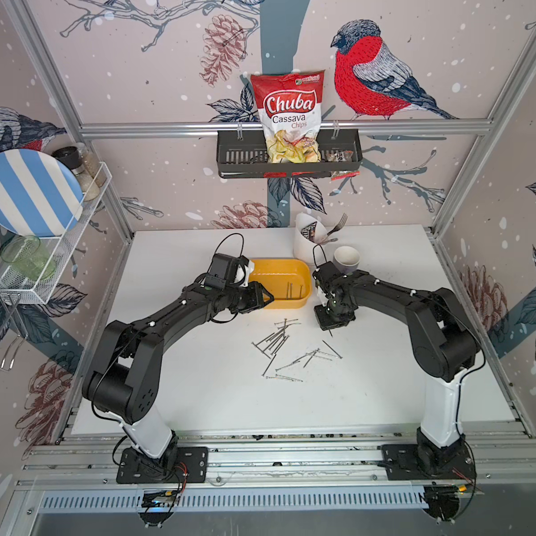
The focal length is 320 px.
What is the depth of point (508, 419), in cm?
82.9
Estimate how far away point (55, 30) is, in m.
0.777
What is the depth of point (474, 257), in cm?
108.1
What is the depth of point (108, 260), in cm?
118.5
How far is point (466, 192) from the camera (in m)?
1.108
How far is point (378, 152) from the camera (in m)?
1.061
